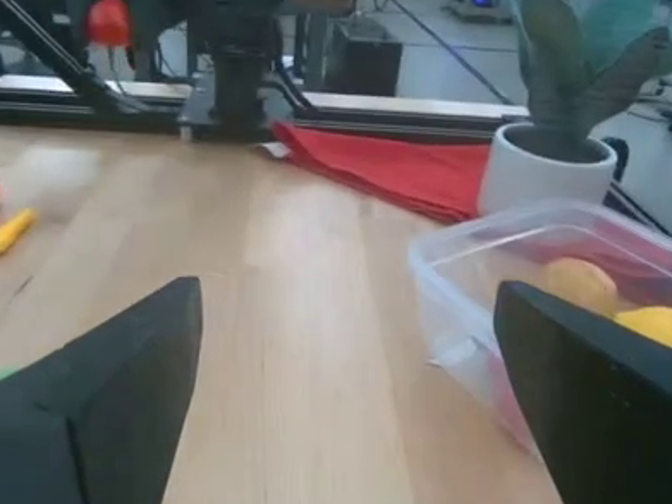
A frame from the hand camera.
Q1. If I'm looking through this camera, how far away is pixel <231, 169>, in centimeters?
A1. 54.9 centimeters.

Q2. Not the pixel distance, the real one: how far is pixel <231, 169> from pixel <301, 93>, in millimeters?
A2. 165 millimeters.

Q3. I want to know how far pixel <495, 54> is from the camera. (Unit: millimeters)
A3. 4136 millimeters.

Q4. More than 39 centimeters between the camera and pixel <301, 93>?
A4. Yes.

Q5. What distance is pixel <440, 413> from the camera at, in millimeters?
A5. 317 millimeters.

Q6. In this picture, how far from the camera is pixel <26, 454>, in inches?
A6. 2.0 inches.

